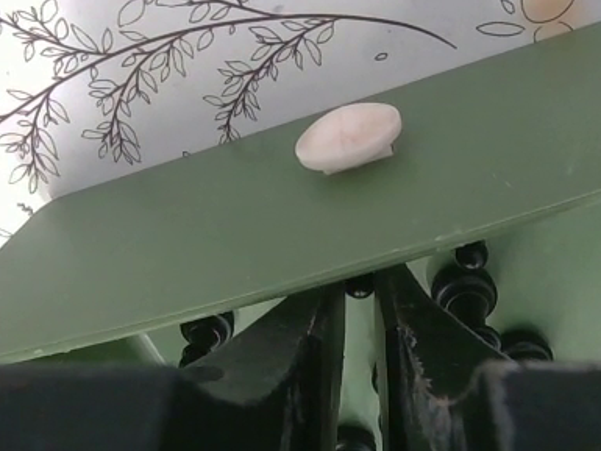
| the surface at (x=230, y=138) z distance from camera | 6 in |
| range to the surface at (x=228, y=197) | 5 in |
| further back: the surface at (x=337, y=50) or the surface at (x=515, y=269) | The surface at (x=515, y=269) |
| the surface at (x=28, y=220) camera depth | 6 in |
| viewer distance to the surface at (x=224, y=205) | 5 in |
